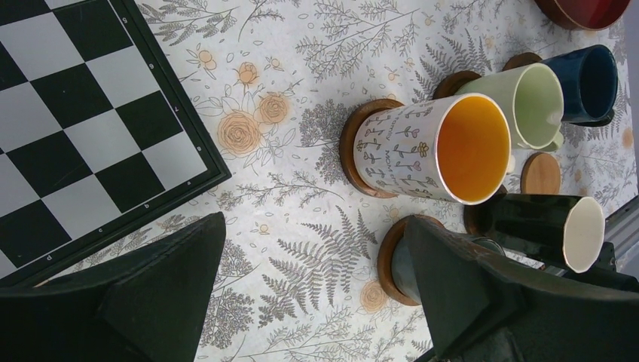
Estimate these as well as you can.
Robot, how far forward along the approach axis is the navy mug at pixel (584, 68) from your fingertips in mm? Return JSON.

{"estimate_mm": 288}

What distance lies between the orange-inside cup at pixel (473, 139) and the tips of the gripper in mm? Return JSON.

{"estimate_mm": 206}

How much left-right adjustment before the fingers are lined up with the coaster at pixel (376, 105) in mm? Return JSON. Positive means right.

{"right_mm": 61}

